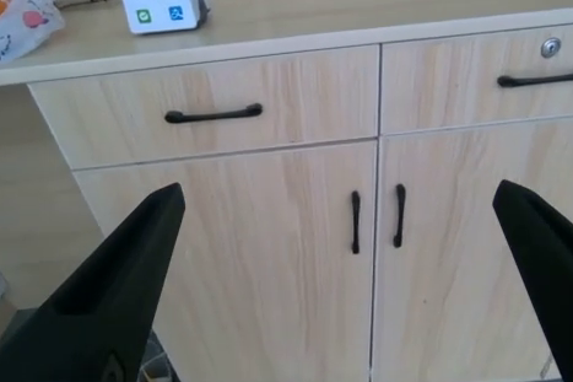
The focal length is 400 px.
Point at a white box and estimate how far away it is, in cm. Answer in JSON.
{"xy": [162, 10], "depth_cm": 45.8}
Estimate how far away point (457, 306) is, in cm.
76.2
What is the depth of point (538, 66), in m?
0.47
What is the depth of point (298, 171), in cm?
52.5
